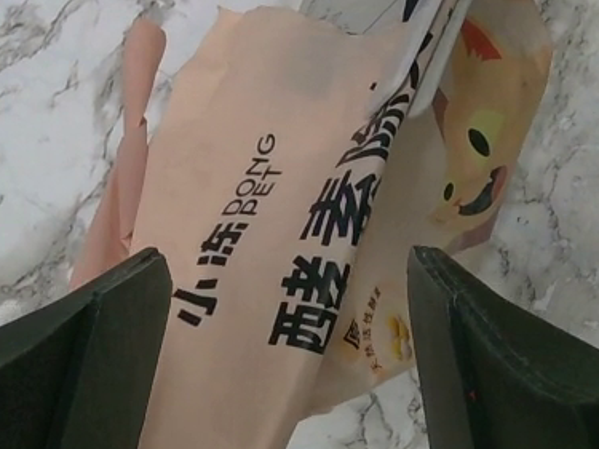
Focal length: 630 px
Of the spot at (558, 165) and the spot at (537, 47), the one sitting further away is the spot at (558, 165).
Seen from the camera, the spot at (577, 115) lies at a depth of 13.3 inches.
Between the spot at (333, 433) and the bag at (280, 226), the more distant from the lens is the spot at (333, 433).
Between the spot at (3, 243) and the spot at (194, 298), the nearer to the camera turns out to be the spot at (194, 298).
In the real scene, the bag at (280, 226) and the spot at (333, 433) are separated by 7.7 inches, point to point.
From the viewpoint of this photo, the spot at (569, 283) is 12.8 inches away.
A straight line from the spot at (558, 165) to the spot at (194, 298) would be 9.5 inches long.
